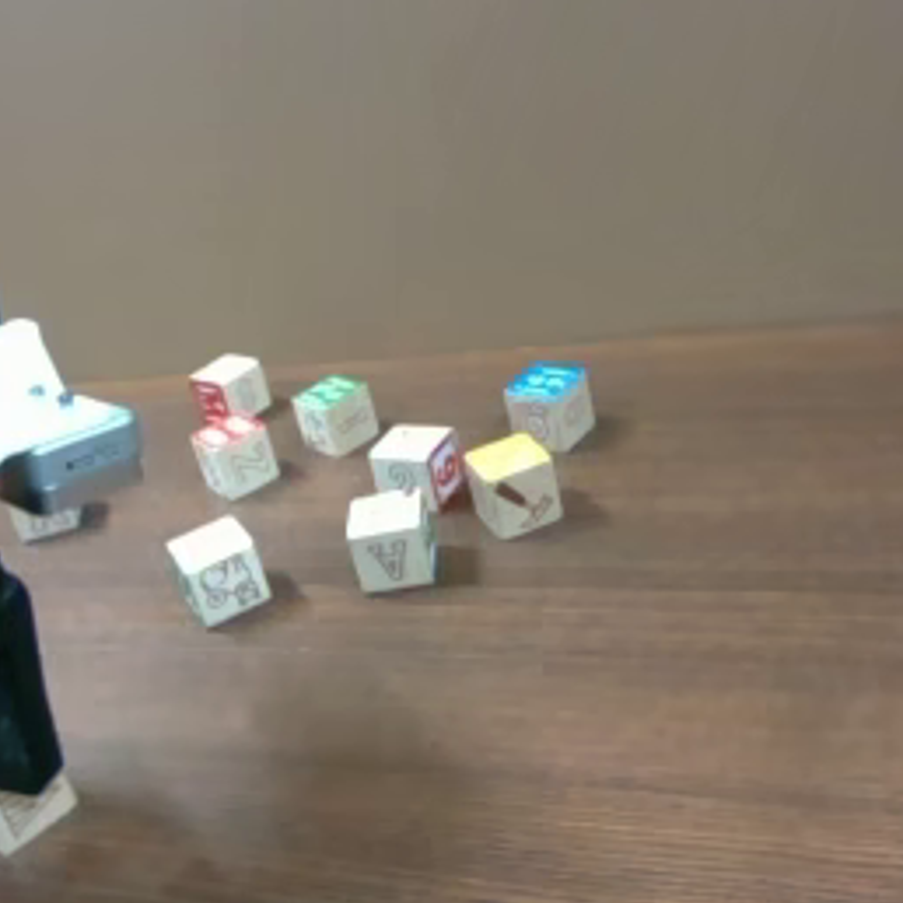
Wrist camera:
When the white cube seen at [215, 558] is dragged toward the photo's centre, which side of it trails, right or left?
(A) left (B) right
A

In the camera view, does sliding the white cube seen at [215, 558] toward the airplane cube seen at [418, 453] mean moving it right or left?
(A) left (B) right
B

